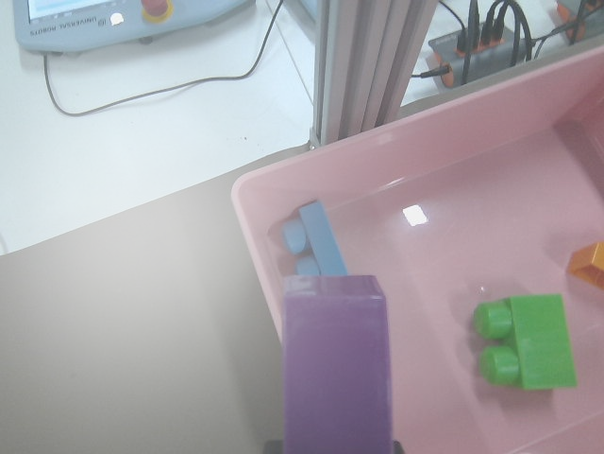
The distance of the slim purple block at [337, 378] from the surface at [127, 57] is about 21.8 inches.
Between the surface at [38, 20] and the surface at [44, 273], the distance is 14.0 inches.
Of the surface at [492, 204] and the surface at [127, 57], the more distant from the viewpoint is the surface at [127, 57].
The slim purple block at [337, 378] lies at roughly 4.8 inches from the camera.
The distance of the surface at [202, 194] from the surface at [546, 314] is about 11.4 inches.
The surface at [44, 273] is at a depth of 14.5 inches.
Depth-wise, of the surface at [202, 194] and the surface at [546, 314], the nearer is the surface at [546, 314].
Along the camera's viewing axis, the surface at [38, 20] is 21.1 inches out.
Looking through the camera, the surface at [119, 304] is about 14.2 inches away.
